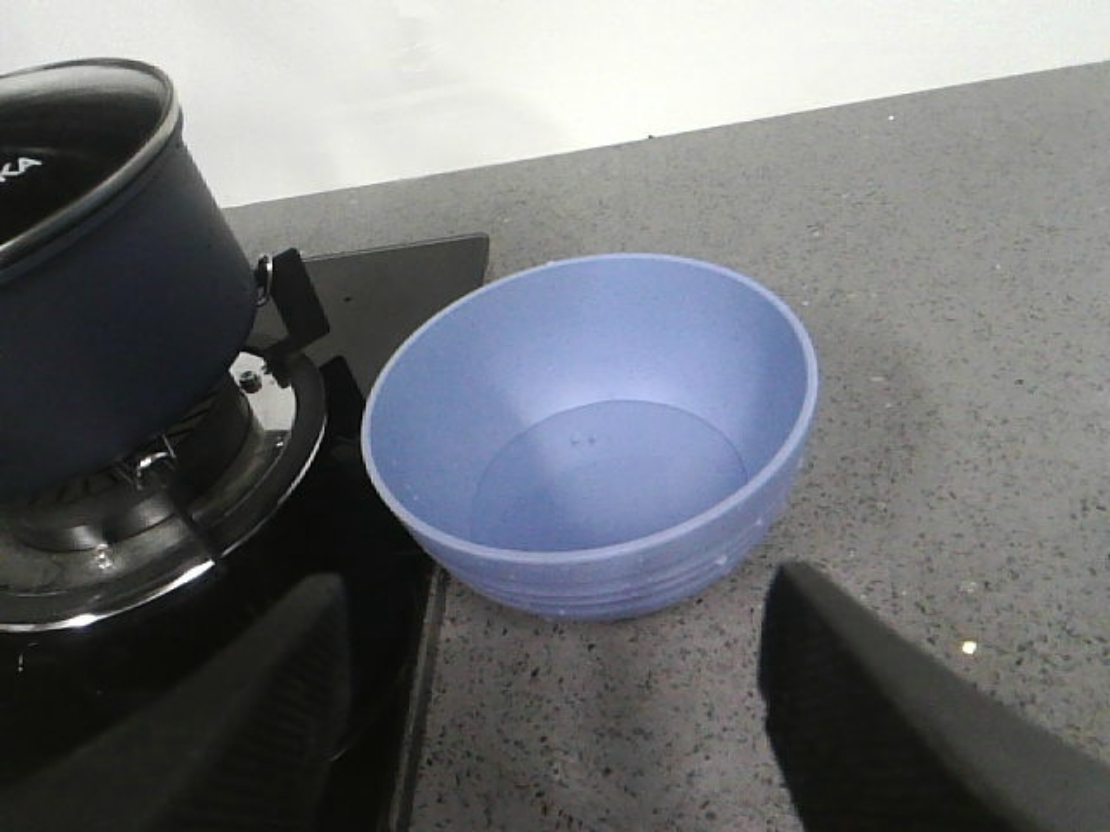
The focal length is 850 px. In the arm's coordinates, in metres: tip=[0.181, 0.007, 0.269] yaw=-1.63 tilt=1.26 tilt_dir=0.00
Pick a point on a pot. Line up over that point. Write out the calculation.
Pot: pixel (129, 290)
Going straight down, the gripper lands: below the image
Gap right in the image ≈ -0.144 m
Gap up in the image ≈ 0.172 m
Image right, in the arm's axes = (cos(yaw), sin(yaw)) = (cos(-1.63), sin(-1.63)) = (-0.059, -0.998)
Image up, in the arm's axes = (-sin(yaw), cos(yaw)) = (0.998, -0.059)
Move = gap right · image right + gap up · image up = -0.144 · (-0.059, -0.998) + 0.172 · (0.998, -0.059) = (0.180, 0.134) m
New position = tip + move = (0.181, 0.007) + (0.180, 0.134) = (0.361, 0.141) m
Length of the move = √(0.180² + 0.134²) = 0.224 m
Already lined up (within 0.02 m)? 0.224 ≥ 0.02, so no
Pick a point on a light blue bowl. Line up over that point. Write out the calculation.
Light blue bowl: pixel (583, 437)
Going straight down, the gripper lands: below the image
Gap right in the image ≈ -0.015 m
Gap up in the image ≈ 0.187 m
Image right, in the arm's axes = (cos(yaw), sin(yaw)) = (cos(-1.63), sin(-1.63)) = (-0.059, -0.998)
Image up, in the arm's axes = (-sin(yaw), cos(yaw)) = (0.998, -0.059)
Move = gap right · image right + gap up · image up = -0.015 · (-0.059, -0.998) + 0.187 · (0.998, -0.059) = (0.188, 0.004) m
New position = tip + move = (0.181, 0.007) + (0.188, 0.004) = (0.369, 0.011) m
Length of the move = √(0.188² + 0.004²) = 0.188 m
Already lined up (within 0.02 m)? 0.188 ≥ 0.02, so no
